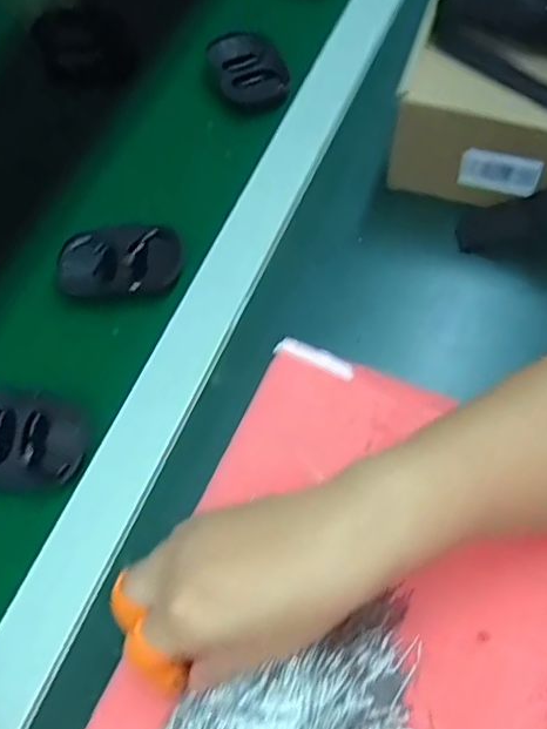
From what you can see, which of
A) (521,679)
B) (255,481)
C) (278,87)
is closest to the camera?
(521,679)

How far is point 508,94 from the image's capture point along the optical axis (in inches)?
17.05

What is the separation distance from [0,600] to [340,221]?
0.332 meters

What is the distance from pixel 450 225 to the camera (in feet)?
1.596

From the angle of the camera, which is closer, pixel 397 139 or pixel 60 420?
pixel 60 420

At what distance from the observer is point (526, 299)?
46.4 cm

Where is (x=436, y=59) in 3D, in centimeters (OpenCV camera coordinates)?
(10.8, -20.2, 45.0)

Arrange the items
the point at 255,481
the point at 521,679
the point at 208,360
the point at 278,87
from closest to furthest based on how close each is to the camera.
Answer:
1. the point at 521,679
2. the point at 255,481
3. the point at 208,360
4. the point at 278,87

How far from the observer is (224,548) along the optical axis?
0.983ft

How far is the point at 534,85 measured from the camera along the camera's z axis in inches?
17.25

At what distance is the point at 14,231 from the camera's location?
0.619 meters

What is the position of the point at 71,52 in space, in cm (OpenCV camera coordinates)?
(-17.6, -27.1, 59.8)

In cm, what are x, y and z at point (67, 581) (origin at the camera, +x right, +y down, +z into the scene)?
(-12.2, 12.9, 39.7)

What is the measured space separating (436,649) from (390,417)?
0.433 ft

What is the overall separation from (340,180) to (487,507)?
0.286 metres

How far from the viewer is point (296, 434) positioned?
1.329 feet

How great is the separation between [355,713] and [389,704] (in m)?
0.018

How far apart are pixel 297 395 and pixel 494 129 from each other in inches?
8.33

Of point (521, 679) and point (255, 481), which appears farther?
point (255, 481)

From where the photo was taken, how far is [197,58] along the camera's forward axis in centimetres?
58.6

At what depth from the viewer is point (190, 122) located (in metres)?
0.554

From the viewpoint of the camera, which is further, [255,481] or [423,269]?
[423,269]

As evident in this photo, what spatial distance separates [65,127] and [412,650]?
52.5cm
